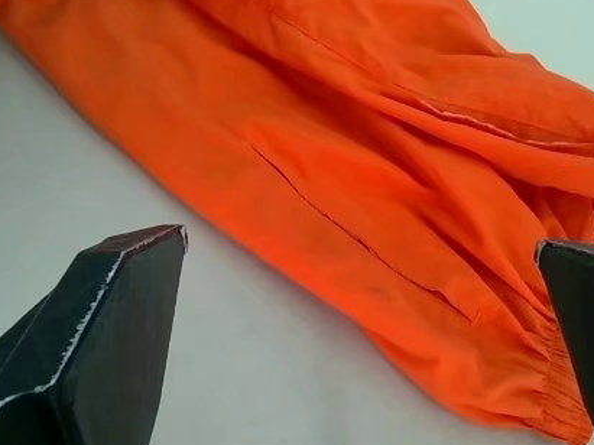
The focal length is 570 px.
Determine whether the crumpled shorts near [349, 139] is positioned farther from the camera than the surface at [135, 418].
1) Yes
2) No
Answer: 1)
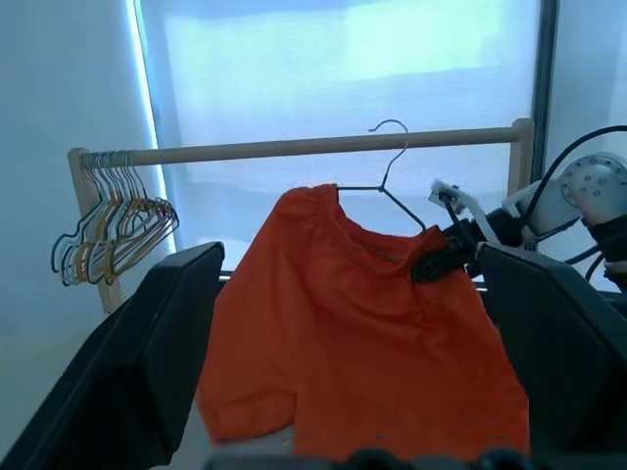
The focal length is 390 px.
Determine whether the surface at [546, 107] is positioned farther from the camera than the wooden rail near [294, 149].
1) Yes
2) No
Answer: 1)
